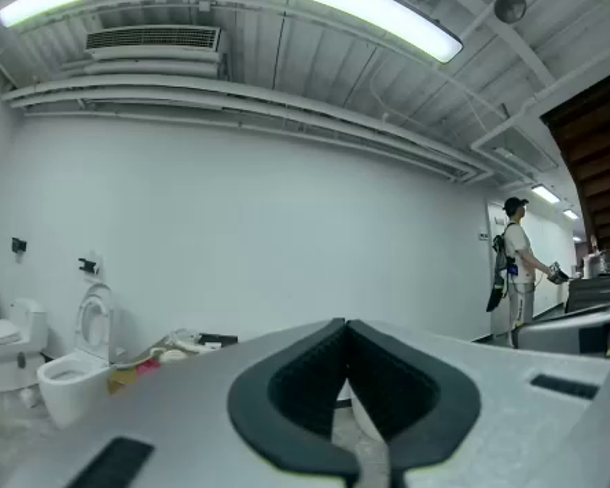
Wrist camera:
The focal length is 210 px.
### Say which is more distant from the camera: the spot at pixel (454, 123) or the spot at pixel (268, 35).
The spot at pixel (454, 123)

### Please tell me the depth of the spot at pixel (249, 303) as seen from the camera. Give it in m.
1.72 metres

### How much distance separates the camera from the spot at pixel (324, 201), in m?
1.98 metres

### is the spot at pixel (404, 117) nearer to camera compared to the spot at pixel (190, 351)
No

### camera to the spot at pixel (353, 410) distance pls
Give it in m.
1.52 metres

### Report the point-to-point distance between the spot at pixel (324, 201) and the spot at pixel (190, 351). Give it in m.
1.66 metres

